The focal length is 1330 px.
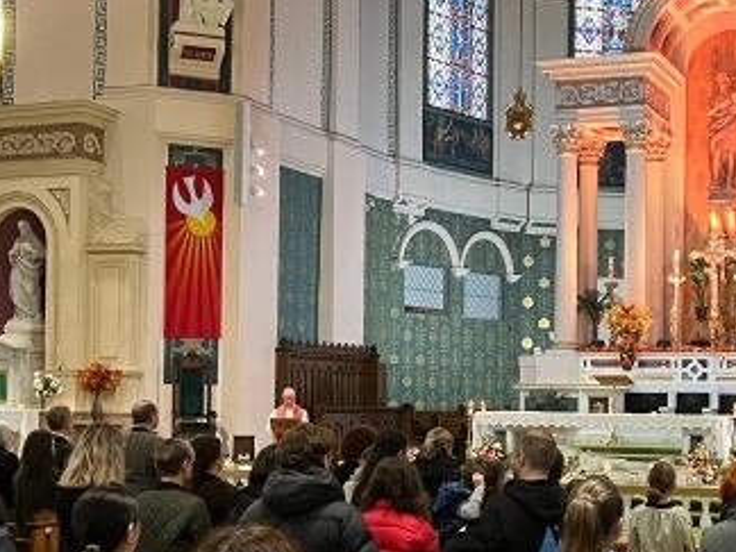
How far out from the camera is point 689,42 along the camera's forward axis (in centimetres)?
2033

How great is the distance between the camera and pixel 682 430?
1308 cm

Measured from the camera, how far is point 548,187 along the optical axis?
844 inches

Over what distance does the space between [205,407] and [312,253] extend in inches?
111

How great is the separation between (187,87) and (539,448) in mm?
11755

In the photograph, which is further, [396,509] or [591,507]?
[396,509]

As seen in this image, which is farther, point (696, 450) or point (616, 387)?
point (616, 387)

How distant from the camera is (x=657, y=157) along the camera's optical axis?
19737mm

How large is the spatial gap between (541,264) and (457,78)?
3.21 metres

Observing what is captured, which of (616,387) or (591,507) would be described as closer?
(591,507)

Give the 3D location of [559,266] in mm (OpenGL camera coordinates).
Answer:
(2870, 139, -19693)

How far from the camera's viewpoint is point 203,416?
620 inches

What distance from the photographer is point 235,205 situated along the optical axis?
16.2 m

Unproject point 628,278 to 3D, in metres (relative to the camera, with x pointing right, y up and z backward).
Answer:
(3.83, -0.03, -19.29)

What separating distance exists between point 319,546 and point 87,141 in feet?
40.8

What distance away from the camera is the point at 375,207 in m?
18.9

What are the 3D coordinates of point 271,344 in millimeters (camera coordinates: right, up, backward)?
(-1165, -849, -16625)

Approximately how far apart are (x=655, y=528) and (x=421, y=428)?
1270 cm

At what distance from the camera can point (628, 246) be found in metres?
19.5

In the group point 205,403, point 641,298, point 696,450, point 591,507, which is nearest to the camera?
point 591,507

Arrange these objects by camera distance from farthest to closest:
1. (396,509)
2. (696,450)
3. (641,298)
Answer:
(641,298) > (696,450) > (396,509)

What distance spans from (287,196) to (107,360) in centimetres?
304

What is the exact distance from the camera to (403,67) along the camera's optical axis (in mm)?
19765
